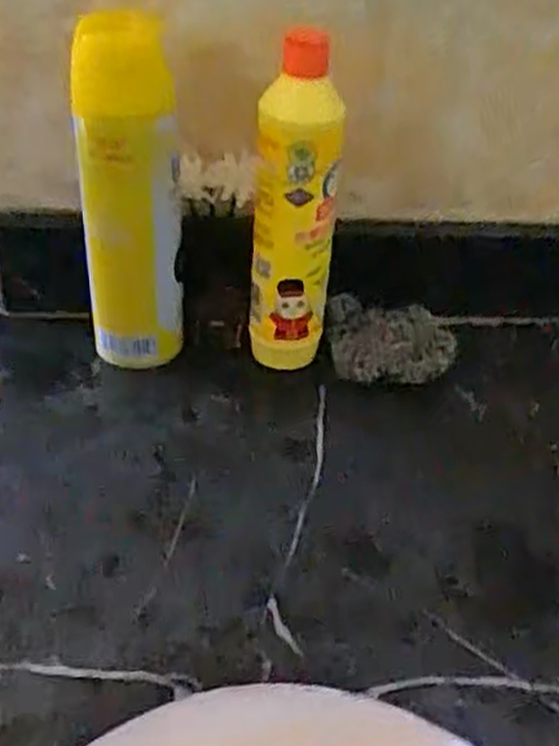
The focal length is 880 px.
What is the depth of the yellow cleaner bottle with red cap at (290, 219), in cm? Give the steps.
Edge pixels: (306, 26), (290, 371)
Actual span ≈ 22.8 cm
Apparent span = √((306 - 290)² + (371 - 26)²) = 345 px
Distance from the camera = focal length × actual span / apparent span = 880 × 22.8 / 345 = 58.2 cm
